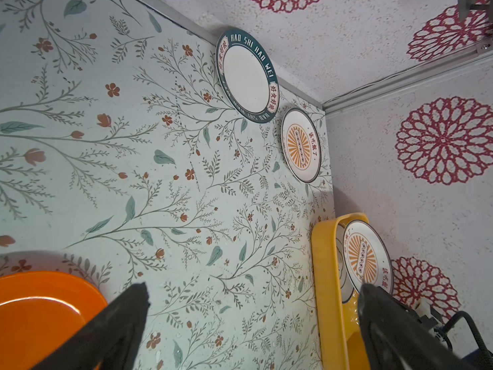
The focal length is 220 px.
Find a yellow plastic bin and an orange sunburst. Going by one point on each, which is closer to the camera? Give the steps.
Yellow plastic bin: pixel (341, 338), depth ≈ 46.3 cm
Orange sunburst: pixel (298, 145), depth ≈ 57.1 cm
Depths: 46.3 < 57.1
Closer to the camera: yellow plastic bin
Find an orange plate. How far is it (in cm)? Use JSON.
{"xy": [18, 315], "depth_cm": 19.3}
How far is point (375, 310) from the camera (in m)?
0.081
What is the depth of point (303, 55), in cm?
54.5
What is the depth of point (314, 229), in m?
0.553
